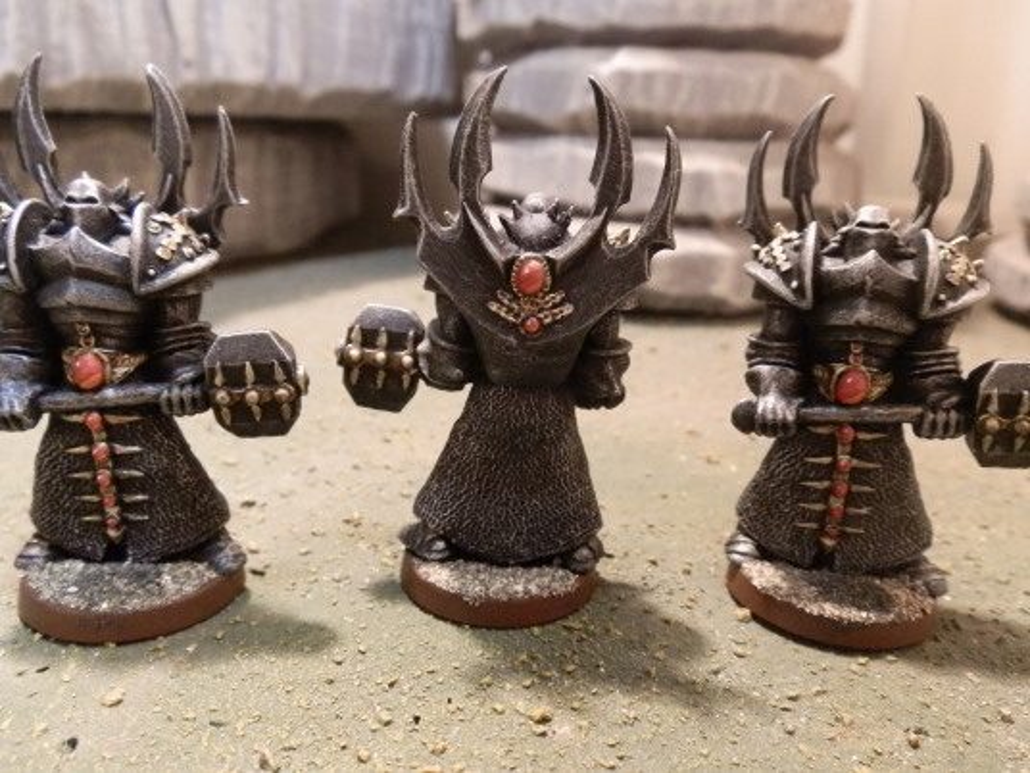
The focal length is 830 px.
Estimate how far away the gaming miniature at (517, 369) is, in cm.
10.1
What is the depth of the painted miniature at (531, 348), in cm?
10.1
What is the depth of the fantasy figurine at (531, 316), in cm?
10.1
